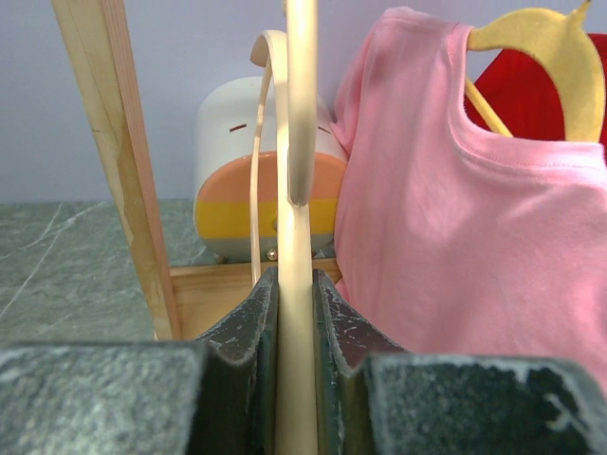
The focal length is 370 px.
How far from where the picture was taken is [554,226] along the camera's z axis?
18.7cm

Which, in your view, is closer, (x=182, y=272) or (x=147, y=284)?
(x=147, y=284)

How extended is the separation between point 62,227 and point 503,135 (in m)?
0.650

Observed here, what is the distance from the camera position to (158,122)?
561 mm

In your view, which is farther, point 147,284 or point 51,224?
point 51,224

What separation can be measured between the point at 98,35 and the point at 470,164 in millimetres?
213

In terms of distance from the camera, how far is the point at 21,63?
455mm

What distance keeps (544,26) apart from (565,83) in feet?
0.132

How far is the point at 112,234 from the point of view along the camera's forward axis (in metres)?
0.619

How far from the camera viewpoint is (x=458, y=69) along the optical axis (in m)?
0.266

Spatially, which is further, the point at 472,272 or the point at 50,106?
the point at 50,106

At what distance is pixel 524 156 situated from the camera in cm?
19.9

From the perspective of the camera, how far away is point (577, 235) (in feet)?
0.585

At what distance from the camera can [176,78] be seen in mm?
514

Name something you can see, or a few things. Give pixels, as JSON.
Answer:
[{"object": "hanger", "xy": [302, 114]}]

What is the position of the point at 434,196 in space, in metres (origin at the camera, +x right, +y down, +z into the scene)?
(0.102, -0.026, 0.284)

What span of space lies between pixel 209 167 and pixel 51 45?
24.0 cm

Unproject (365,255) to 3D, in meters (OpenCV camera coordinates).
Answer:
(0.074, 0.030, 0.438)
